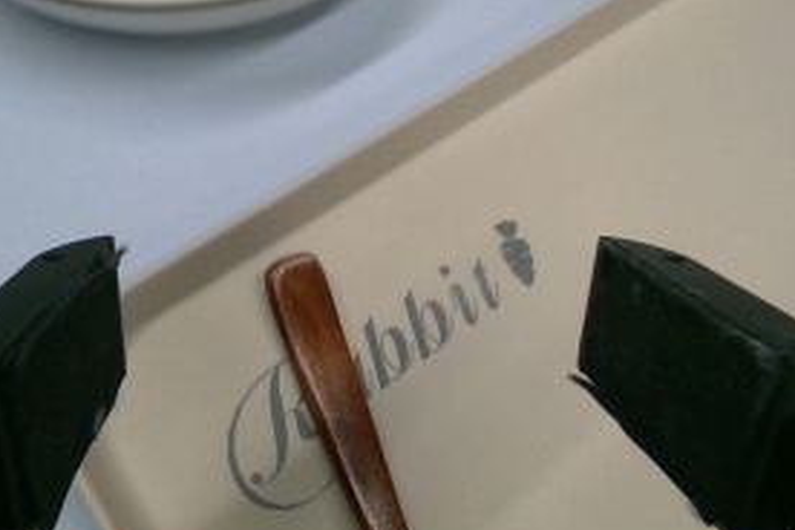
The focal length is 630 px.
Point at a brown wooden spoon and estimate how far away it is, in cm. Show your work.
Location: (344, 416)
Endpoints: (328, 449), (377, 432)
Apparent span = √((377 − 328)² + (449 − 432)²) = 52 px
Actual span ≈ 1.3 cm
Distance from the camera = focal length × actual span ÷ apparent span = 630 × 1.3 ÷ 52 = 15.8 cm
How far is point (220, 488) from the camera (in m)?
0.151
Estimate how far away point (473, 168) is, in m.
0.189
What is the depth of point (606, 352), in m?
0.097
